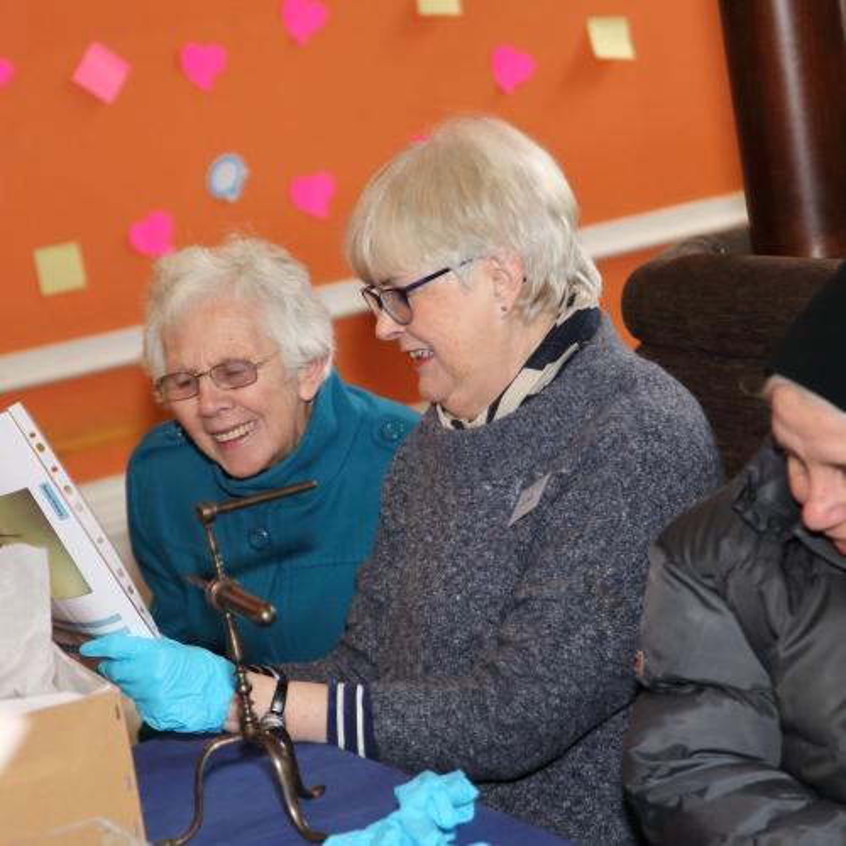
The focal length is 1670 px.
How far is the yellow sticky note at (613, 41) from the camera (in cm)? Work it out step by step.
Endpoints: (588, 38), (632, 38)
Physical size ≈ 10.4 cm
Size in pixels = 632 − 588 = 44 px
Depth = focal length × physical size ÷ size in pixels = 1670 × 10.4 ÷ 44 = 394.7 cm
